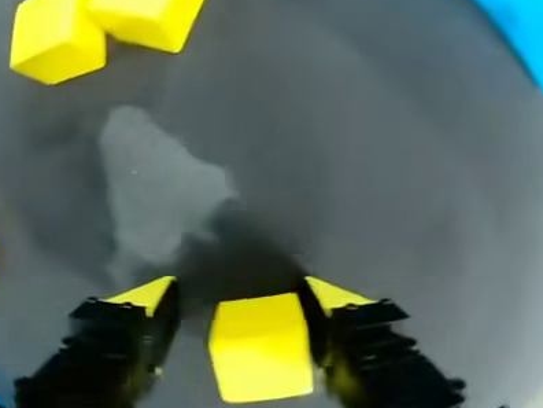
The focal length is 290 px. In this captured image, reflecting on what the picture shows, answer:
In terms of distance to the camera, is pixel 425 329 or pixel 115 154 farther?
pixel 425 329

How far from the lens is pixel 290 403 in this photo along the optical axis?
120 mm

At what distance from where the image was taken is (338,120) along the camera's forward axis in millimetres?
106

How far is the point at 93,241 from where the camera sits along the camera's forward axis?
0.102 metres

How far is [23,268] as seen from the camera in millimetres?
100

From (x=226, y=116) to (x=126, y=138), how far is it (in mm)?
40

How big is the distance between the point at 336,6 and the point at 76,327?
0.152m

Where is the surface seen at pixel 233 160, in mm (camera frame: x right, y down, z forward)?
(-14, -16, 104)

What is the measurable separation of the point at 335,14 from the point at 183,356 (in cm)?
16.2

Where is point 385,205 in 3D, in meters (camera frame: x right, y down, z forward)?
(0.047, 0.001, 0.111)

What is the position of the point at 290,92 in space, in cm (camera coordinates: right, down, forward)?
(0.8, -4.1, 10.3)

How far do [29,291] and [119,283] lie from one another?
58mm

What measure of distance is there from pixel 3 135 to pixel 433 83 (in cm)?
20.7

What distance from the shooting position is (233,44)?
0.325ft

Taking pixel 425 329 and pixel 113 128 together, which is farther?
pixel 425 329

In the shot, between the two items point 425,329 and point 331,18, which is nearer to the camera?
point 331,18

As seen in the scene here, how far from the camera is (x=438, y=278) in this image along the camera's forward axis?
0.388 ft

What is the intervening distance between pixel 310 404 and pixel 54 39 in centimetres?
19.2

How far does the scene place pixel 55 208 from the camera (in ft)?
0.326

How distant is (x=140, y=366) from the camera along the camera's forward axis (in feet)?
0.213

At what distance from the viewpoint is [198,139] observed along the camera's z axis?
102mm
